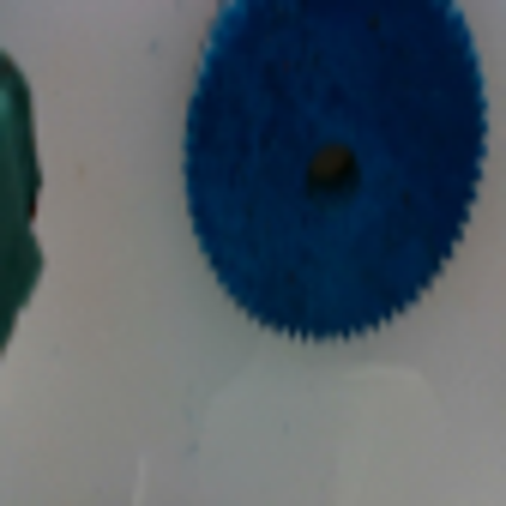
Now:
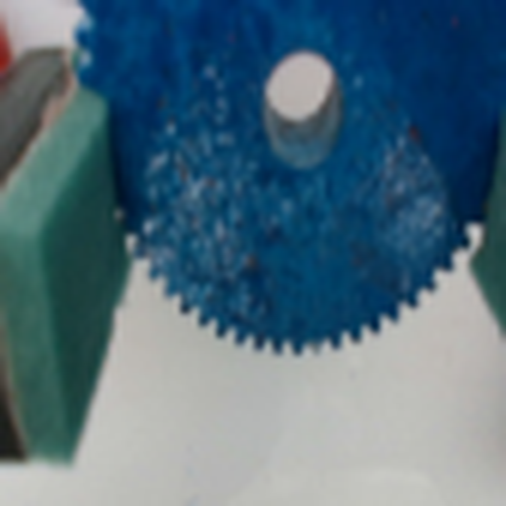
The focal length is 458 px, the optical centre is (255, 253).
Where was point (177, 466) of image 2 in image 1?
[49, 449]
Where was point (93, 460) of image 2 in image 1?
out of view
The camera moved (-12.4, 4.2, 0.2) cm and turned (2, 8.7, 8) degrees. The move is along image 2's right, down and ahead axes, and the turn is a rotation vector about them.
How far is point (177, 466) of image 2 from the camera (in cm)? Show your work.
Same point in image 1: (49, 449)
Lens distortion: too large to triangulate
Depth ≈ 27.5 cm
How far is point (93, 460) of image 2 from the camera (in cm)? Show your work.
Same point in image 1: out of view, so can't triangulate
Depth ≈ 27.2 cm
